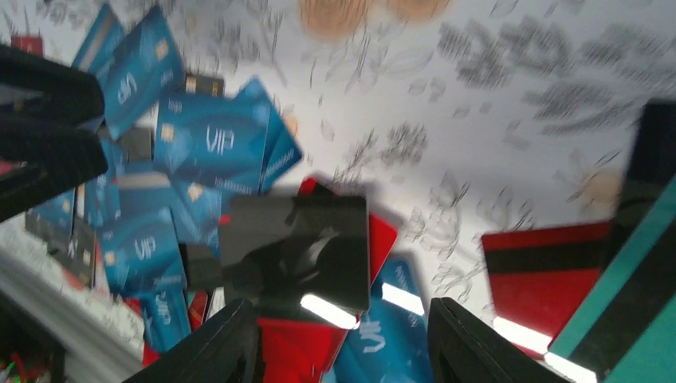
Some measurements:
Should a gripper that must stay clear of the dark card near column 292, row 238 avoid moving left from the blue credit card near column 137, row 238, as seen by the camera?
No

If this photo were flipped top to bottom, would the blue credit card near column 137, row 238 appear to the right or left of the dark card near column 292, row 238?
Left

